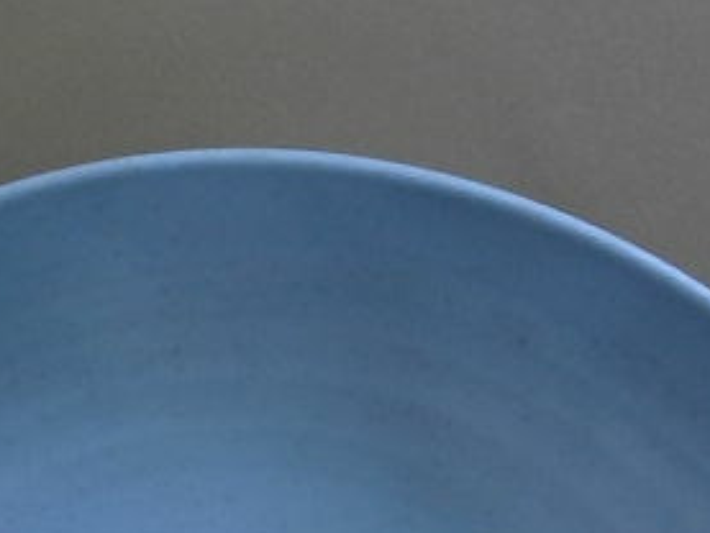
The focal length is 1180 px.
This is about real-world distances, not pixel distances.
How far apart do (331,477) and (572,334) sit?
0.04 meters

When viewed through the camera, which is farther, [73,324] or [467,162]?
[467,162]

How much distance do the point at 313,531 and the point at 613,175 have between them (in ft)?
0.25

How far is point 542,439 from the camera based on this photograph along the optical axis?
186mm

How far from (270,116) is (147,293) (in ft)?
0.13

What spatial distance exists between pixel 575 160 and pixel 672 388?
0.04 metres

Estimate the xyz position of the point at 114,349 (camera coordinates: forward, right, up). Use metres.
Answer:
(0.181, -0.037, -0.013)

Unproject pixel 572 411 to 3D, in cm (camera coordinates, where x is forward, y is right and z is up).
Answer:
(18.5, 3.3, -2.2)

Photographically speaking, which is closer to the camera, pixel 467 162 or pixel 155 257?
pixel 155 257

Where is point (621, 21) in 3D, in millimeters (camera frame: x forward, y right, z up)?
(203, 43, 40)

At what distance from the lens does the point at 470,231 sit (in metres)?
0.18

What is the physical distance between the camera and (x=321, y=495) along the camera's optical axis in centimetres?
18.6

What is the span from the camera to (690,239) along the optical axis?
7.77 inches

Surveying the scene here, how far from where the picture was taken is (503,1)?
203 mm

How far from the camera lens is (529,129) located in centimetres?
19.9

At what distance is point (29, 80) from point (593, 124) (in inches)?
3.73

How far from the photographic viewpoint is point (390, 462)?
18.7 cm

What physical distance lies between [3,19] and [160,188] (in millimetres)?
54

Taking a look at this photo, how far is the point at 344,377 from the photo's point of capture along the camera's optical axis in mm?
186

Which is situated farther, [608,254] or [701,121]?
[701,121]

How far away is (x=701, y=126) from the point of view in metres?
0.20
